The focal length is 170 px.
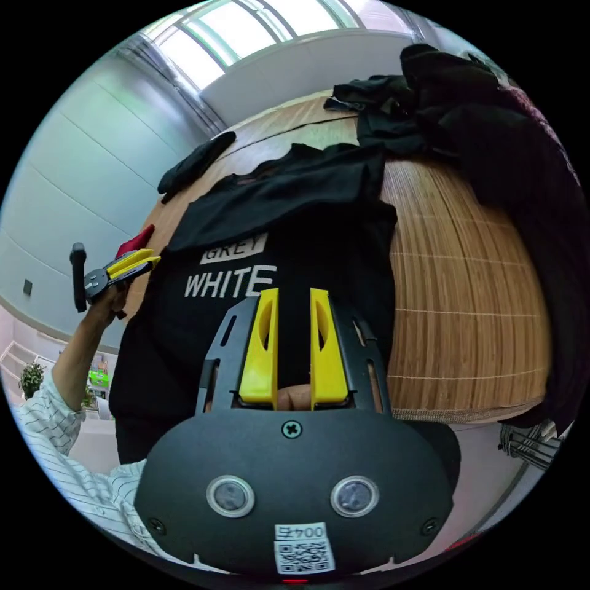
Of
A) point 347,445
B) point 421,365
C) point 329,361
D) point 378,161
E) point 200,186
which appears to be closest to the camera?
point 347,445

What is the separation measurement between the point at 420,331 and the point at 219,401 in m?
0.20

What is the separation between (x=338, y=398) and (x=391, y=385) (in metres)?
0.14

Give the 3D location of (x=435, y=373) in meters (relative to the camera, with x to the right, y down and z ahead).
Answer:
(0.151, 0.079, 0.136)

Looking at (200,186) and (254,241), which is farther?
(200,186)

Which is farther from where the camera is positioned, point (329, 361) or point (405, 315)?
point (405, 315)

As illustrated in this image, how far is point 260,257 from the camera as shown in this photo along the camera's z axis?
0.866ft

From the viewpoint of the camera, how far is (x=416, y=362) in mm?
148

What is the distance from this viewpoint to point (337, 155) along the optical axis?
275 millimetres

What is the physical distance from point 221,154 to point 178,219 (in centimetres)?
48.3

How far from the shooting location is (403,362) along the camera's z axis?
15.4 centimetres

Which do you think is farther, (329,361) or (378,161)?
(378,161)

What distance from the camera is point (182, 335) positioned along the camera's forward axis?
0.29m

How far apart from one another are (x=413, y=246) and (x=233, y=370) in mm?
248

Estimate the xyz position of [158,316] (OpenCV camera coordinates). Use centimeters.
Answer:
(-34.2, 4.2, 34.6)

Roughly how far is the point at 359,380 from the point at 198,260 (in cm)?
38.7

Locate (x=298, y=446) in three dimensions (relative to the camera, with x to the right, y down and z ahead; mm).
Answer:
(1, 45, 41)

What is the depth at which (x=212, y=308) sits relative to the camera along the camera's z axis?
0.898 ft

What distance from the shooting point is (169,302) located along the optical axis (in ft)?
1.12

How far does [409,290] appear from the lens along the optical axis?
17.8cm

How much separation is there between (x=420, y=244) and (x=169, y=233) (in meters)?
0.79

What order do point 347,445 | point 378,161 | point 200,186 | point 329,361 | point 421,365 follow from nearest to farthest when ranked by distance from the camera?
point 347,445 < point 329,361 < point 421,365 < point 378,161 < point 200,186

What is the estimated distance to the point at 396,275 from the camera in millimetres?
190
